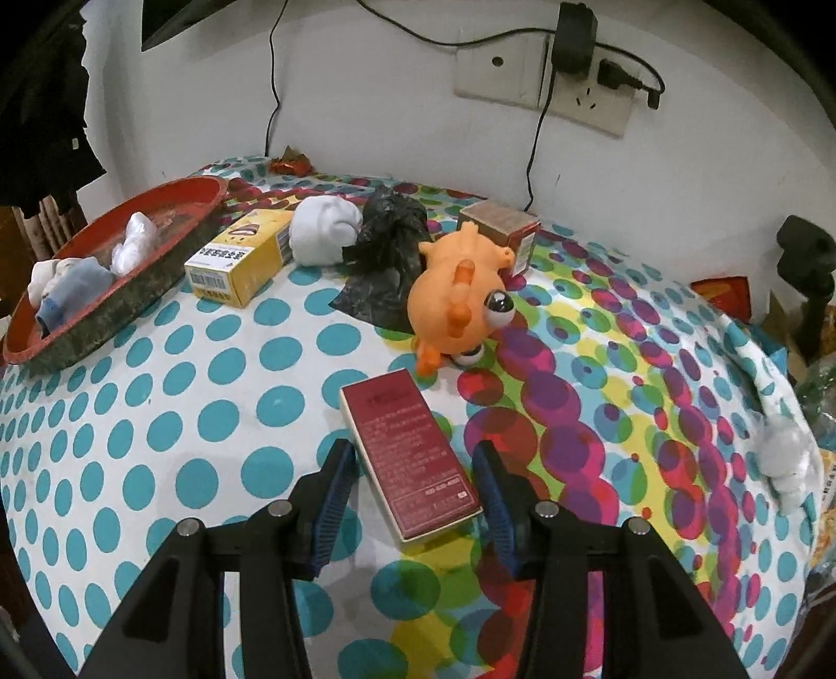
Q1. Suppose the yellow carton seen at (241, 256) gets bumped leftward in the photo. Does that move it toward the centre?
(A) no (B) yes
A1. A

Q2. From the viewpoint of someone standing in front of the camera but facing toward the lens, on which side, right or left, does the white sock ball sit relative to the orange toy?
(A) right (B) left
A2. A

